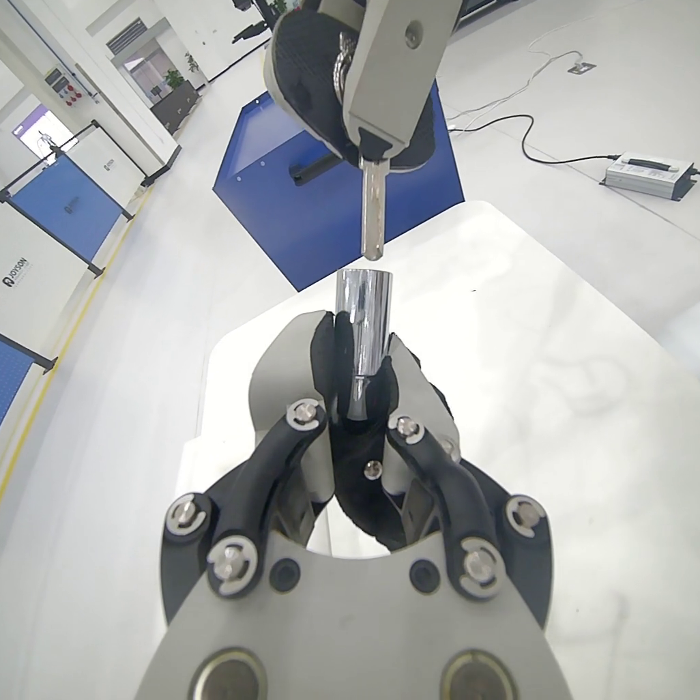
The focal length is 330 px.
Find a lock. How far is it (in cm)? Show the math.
Position in the image: (361, 321)
Endpoints: (355, 418), (364, 269)
Size in pixels = √((364 - 355)² + (418 - 269)²) = 149 px
Physical size ≈ 5.0 cm
Depth = focal length × physical size / size in pixels = 330 × 5.0 / 149 = 11.1 cm
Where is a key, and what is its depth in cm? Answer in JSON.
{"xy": [372, 211], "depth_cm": 11.0}
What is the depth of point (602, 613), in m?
0.228
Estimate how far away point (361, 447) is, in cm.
10.7
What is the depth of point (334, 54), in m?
0.095
